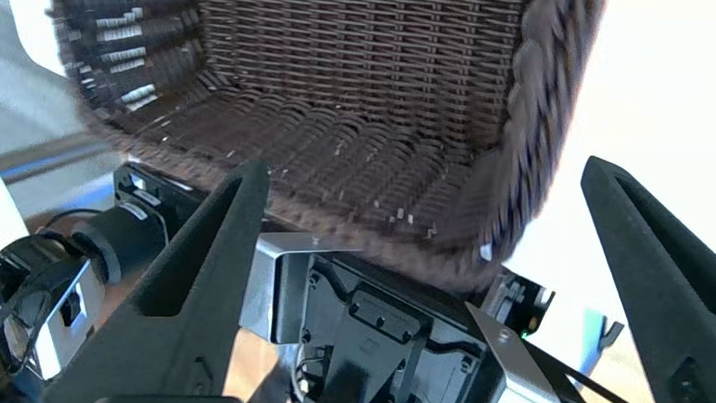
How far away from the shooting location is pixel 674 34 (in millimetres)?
295

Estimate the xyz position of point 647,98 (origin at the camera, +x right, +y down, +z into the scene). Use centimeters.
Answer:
(20.0, -7.1, 31.5)

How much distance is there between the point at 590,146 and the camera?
13.28 inches

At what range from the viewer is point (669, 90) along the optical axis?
308 mm

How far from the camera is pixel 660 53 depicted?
0.30m

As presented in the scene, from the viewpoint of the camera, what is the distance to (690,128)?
31.2cm

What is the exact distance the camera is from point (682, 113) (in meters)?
0.31

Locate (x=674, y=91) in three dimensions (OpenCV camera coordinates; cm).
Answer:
(21.5, -7.5, 30.7)

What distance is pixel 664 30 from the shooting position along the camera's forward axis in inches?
11.66

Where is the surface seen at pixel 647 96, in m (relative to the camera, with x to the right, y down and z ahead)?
(0.200, -0.072, 0.314)

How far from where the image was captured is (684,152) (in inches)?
12.54

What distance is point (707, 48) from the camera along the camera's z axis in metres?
0.29
